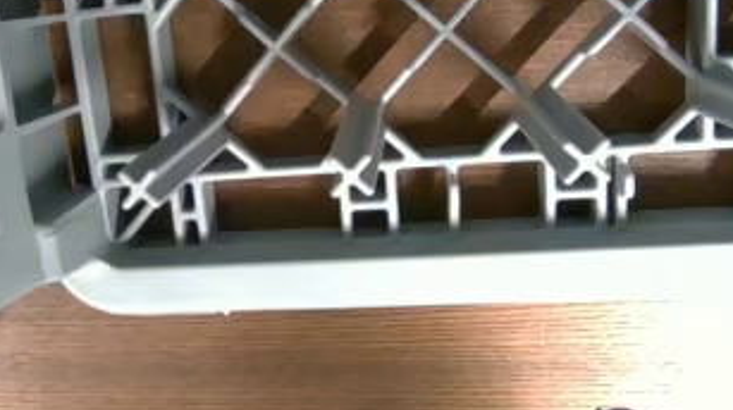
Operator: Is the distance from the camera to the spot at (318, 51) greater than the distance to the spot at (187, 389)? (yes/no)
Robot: No
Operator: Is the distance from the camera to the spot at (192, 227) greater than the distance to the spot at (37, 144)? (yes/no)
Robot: Yes
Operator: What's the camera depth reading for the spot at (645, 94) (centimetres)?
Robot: 26.5 centimetres
